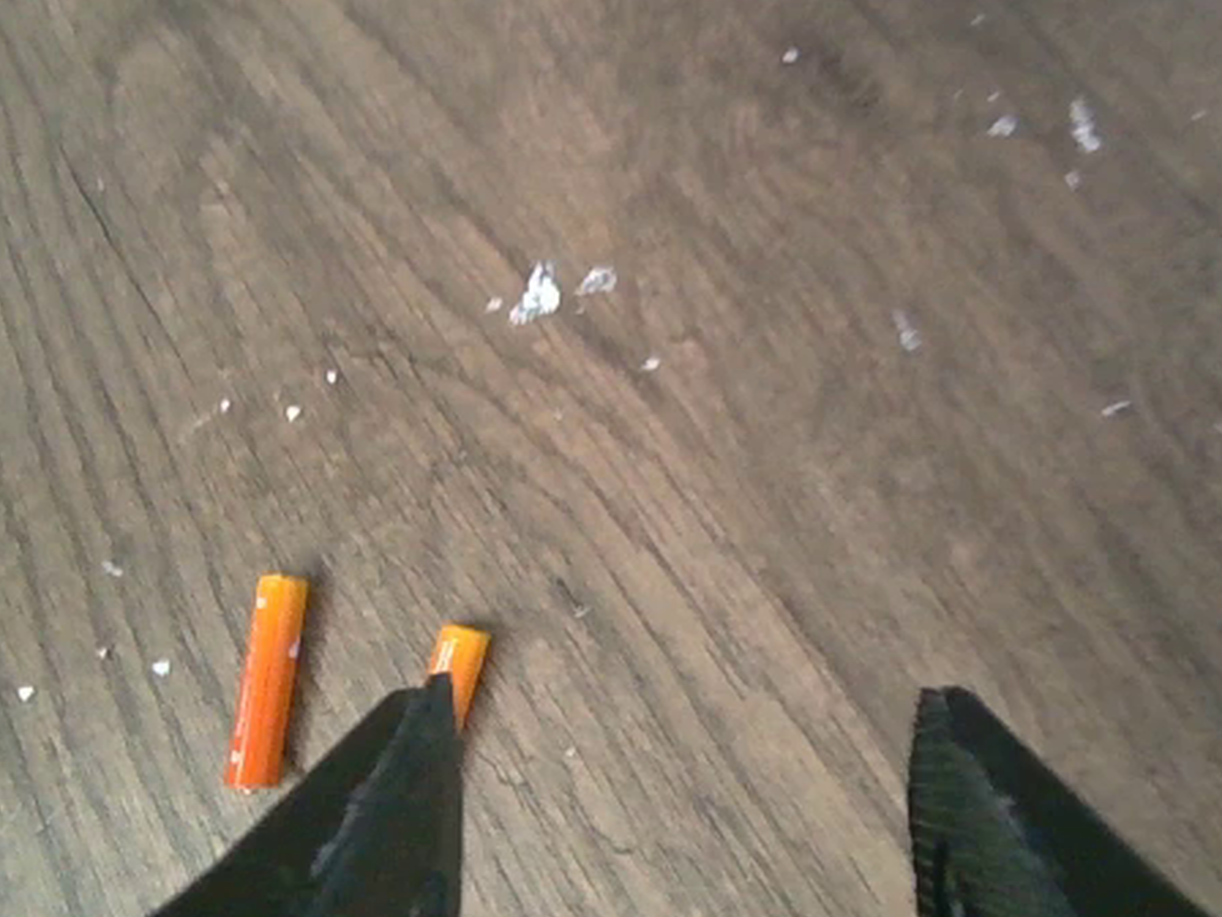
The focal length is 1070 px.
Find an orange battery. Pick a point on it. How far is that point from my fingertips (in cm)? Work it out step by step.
Where the fingertips would meet: at (727, 752), depth ~ 9.5 cm
Orange battery: at (282, 599), depth ~ 22.4 cm
Ahead = object depth - fingertip depth = 22.4 - 9.5 = 12.9 cm
Right of the fingertips ~ -9.2 cm
Down from the fingertips ~ 1.4 cm
Straight-line distance = sqrt(ahead**2 + right**2 + down**2) = sqrt(12.9**2 + (-9.2)**2 + 1.4**2) = 15.9 cm
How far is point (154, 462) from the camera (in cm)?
24.5
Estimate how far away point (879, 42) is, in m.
0.273
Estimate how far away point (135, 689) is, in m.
0.228
